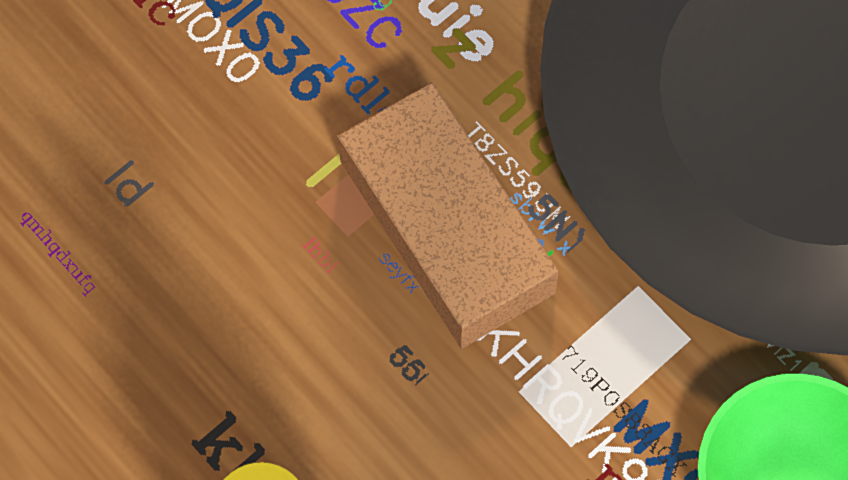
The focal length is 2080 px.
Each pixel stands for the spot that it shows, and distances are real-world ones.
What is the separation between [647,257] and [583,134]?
0.063m

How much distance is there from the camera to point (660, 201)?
0.912 metres

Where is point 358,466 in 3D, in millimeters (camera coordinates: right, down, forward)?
(-28, 96, 885)

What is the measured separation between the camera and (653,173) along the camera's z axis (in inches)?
36.15

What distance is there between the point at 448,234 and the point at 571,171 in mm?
65

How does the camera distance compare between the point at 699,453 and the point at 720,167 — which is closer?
the point at 699,453

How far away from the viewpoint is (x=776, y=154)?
3.037 ft

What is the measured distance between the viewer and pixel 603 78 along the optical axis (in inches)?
36.61

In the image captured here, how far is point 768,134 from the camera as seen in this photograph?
0.929 m

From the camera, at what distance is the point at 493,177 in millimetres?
893

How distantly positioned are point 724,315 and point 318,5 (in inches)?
9.28

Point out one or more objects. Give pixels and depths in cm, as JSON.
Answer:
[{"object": "box", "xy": [447, 215], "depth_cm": 88.7}]

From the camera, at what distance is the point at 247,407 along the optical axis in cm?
89.4

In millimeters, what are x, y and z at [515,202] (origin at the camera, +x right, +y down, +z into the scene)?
(41, -17, 924)

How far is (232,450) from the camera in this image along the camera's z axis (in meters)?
0.888

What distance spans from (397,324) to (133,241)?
12.3 cm

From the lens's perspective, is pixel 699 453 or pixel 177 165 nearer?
pixel 699 453
